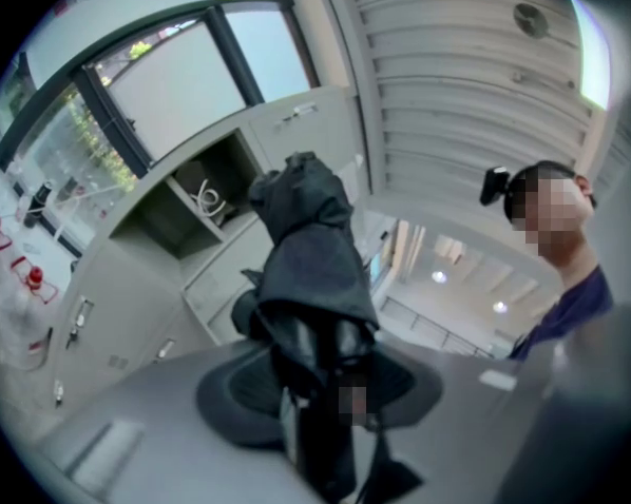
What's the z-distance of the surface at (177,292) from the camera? 0.367 m
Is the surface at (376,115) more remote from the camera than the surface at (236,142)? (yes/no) yes
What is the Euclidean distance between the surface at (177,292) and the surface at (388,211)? 2.031 m
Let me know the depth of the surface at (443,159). 1.116 m
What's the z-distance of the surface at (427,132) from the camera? 1.042 m
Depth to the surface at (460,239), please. 1.329 m
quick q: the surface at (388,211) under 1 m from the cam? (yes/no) no
